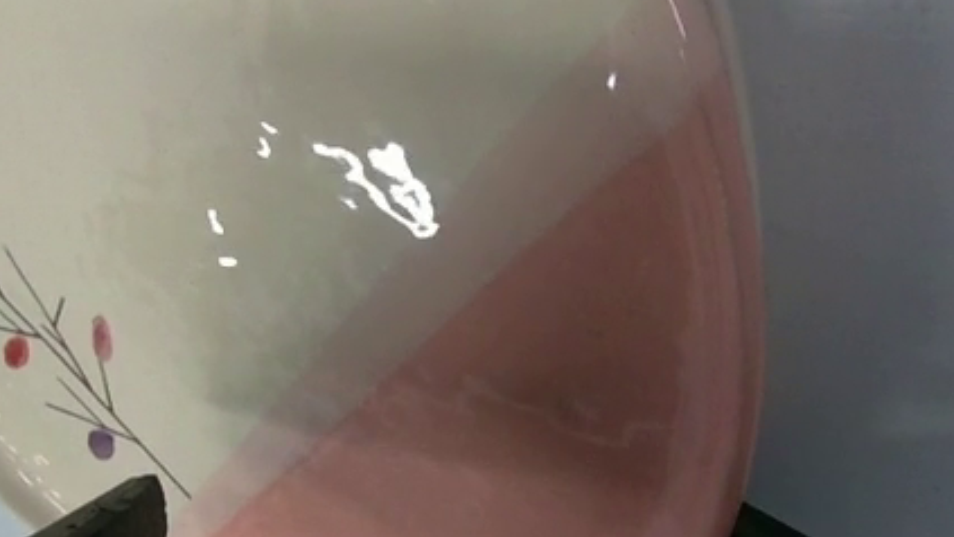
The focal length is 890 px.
The distance from the camera to the dark sprig near column 23, row 326 comes out to nineteen centimetres.
The lateral shift required before the jaws line up with the dark sprig near column 23, row 326 is eight centimetres left.
